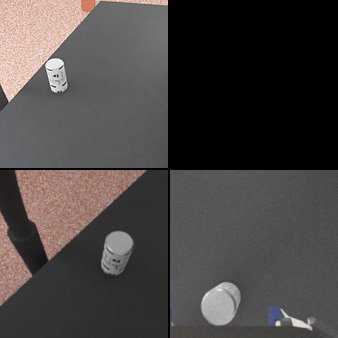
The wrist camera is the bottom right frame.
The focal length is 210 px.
Q: How far should I advance the hand so its fingertips are level with the can? Answer in centimeters.
A: 23.5 cm
